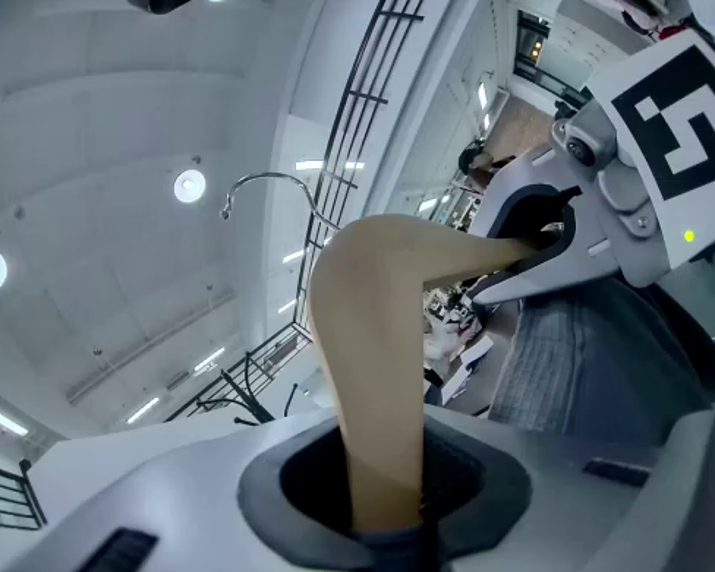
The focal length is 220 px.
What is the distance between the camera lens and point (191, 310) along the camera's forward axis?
5284mm

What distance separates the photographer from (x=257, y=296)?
6760 mm

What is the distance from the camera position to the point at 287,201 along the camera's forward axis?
5490 millimetres

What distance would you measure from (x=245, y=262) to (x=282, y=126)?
3549mm

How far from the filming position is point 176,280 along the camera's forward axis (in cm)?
453.6

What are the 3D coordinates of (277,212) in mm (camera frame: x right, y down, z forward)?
(-2060, -1885, 5466)

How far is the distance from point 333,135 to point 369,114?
29.07 inches

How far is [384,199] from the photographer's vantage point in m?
3.404

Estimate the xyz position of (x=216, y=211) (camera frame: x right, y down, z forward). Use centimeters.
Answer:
(-314.0, -166.6, 442.5)

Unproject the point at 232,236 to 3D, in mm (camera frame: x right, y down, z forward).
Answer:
(-3086, -1238, 5092)

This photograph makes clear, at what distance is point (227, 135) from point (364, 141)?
2709 millimetres

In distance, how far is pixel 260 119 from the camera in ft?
12.387

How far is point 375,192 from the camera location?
342.8cm

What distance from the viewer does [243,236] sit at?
5.313 metres

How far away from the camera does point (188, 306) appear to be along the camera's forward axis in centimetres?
514.6
